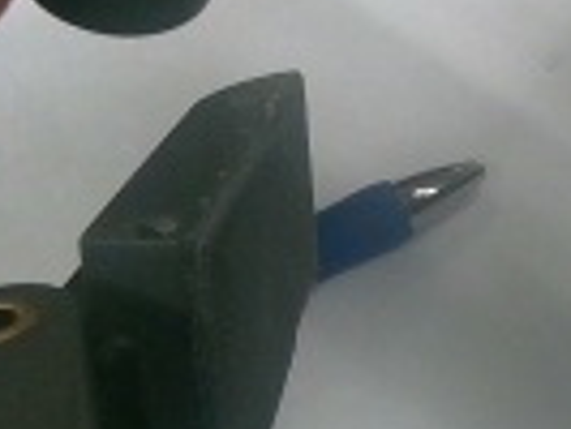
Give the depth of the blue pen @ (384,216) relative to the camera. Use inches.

around 6.3 inches

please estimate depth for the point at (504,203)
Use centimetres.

around 16.5 centimetres

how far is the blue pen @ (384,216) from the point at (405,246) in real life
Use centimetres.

around 0.9 centimetres

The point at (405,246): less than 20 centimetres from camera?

yep

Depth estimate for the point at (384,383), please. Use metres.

around 0.154 metres

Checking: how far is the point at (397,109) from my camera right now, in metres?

around 0.182 metres

